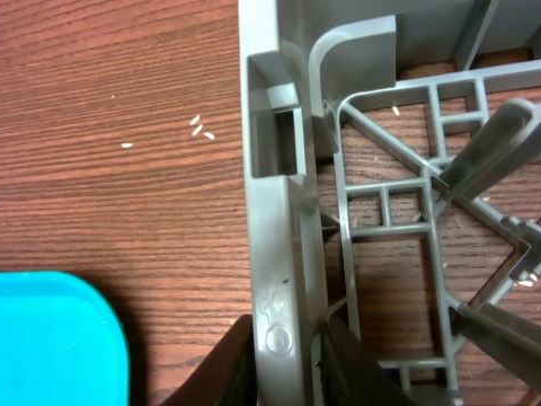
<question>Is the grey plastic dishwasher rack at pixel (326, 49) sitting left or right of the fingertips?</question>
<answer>right</answer>
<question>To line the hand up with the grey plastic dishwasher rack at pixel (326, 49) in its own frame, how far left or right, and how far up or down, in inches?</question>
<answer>0.5 in to the right; 2.6 in up</answer>
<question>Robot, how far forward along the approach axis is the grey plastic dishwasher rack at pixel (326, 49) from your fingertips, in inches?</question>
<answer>around 2.5 in</answer>
